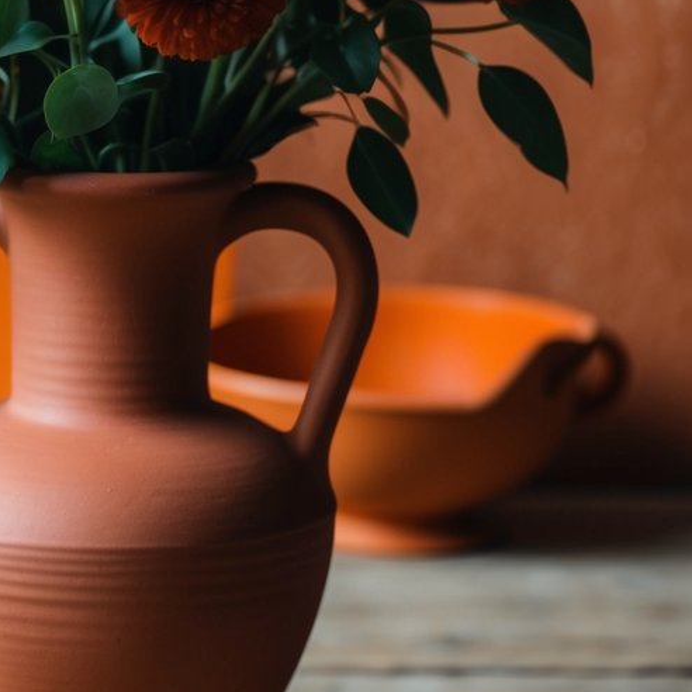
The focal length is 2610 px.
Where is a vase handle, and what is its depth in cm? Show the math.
Pixel: (349, 297)
Opposite edges: (301, 184), (325, 471)
Apparent size = sqrt((325 - 301)**2 + (471 - 184)**2) = 288 px
Real size ~ 11.4 cm
Depth = focal length * real size / apparent size = 2610 * 11.4 / 288 = 103.3 cm
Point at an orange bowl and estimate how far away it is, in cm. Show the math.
Pixel: (425, 400)
Opposite edges: (224, 402), (618, 395)
Apparent size = sqrt((618 - 224)**2 + (402 - 395)**2) = 394 px
Real size ~ 22.0 cm
Depth = focal length * real size / apparent size = 2610 * 22.0 / 394 = 145.7 cm
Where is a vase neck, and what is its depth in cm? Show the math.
Pixel: (113, 290)
Opposite edges: (72, 419), (149, 177)
Apparent size = sqrt((149 - 72)**2 + (419 - 177)**2) = 254 px
Real size ~ 9.9 cm
Depth = focal length * real size / apparent size = 2610 * 9.9 / 254 = 101.7 cm
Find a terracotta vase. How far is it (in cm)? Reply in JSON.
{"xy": [111, 507], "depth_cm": 97.1}
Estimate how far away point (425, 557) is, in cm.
145.9
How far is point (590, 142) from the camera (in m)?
1.68
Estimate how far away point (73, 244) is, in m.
1.01
